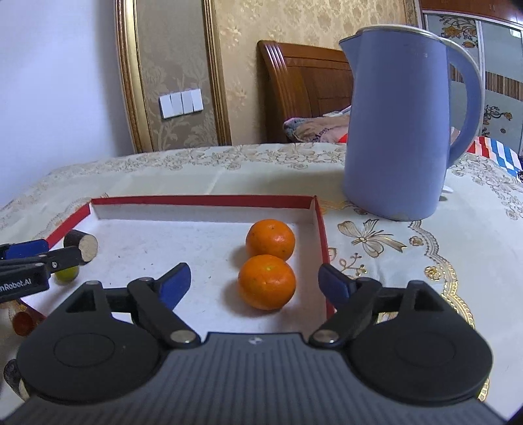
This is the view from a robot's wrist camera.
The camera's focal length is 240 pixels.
A caption banner slides in from one edge of the photo. From which edge, top or bottom, must it come to cover the blue kettle at <400, 152> before the orange at <265, 279>?
=> top
Which sideways nudge to the orange at <265, 279> is the risky one with the blue kettle at <400, 152> nearby, left or right from the camera's view?
=> right
In standard image pixel coordinates, would the check x(the blue kettle at <400, 152>) > x(the orange at <265, 279>) pass?
=> yes
Would cropping away the right half of this picture keep the part of the tray at <144, 235> in view?
=> yes
